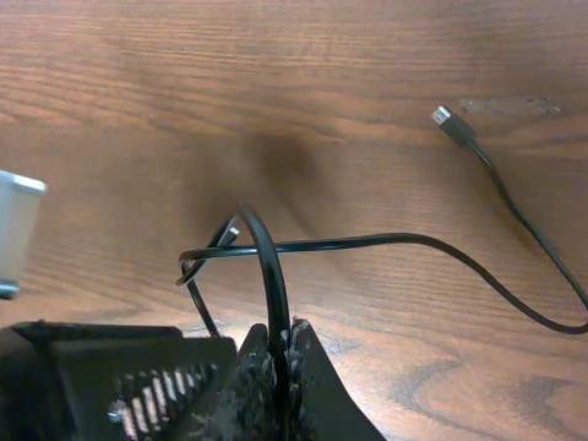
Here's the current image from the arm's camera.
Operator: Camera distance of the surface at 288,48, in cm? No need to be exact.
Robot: 40 cm
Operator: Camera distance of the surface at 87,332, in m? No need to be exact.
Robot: 0.18 m
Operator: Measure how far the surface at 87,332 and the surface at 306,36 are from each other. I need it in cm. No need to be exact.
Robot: 34 cm
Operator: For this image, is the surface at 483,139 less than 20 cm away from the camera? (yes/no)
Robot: no
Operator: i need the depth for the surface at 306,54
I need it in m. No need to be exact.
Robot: 0.40 m
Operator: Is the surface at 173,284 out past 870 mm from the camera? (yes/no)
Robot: no
